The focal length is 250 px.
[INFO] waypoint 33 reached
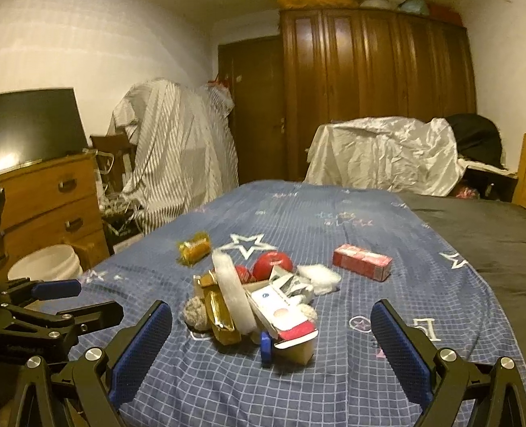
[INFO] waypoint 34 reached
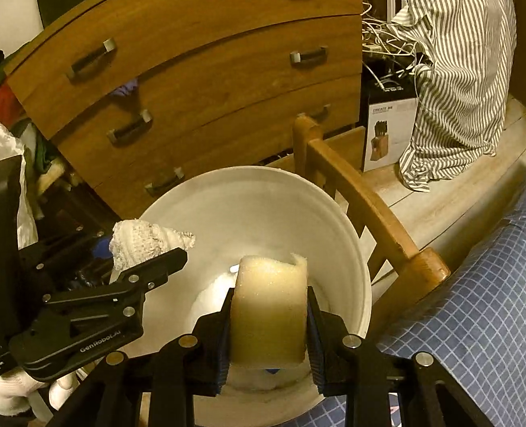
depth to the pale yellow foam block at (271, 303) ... 0.10 metres
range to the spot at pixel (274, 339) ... 0.09 metres
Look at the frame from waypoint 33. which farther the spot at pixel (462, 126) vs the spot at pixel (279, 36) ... the spot at pixel (279, 36)
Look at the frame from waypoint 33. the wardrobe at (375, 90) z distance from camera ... 1.81 metres
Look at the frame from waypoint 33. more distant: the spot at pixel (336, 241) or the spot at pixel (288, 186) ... the spot at pixel (288, 186)
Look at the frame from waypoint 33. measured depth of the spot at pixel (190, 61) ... 2.21 metres
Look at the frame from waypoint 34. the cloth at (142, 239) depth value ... 0.16 metres
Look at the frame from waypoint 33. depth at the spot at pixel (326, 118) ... 2.01 metres
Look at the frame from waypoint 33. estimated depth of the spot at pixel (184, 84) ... 2.18 metres
